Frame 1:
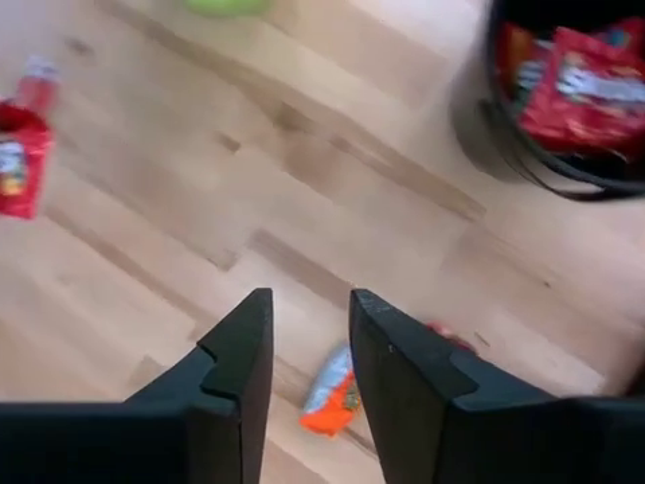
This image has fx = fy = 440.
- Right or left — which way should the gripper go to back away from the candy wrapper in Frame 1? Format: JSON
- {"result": "left"}
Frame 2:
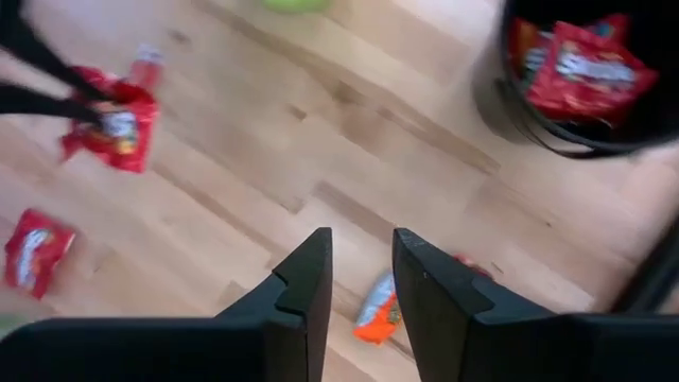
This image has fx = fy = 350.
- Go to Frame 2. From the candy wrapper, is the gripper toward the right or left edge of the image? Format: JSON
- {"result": "left"}
